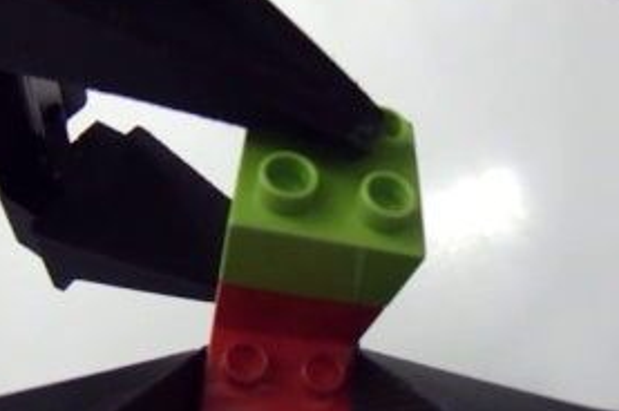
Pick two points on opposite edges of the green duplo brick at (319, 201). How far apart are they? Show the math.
Physical span ≈ 2.8 cm
Edge pixels: (234, 191), (421, 213)
Span in pixels = √((421 − 234)² + (213 − 191)²) = 188 px
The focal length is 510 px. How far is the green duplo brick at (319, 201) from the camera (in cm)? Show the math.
Depth = focal length × physical span / span in pixels = 510 × 2.8 / 188 = 7.6 cm
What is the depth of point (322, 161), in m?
0.080
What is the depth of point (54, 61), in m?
0.075
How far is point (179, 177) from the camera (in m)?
0.146
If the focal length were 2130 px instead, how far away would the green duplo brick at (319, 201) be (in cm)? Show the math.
Depth = focal length × physical span / span in pixels = 2130 × 2.8 / 188 = 31.7 cm
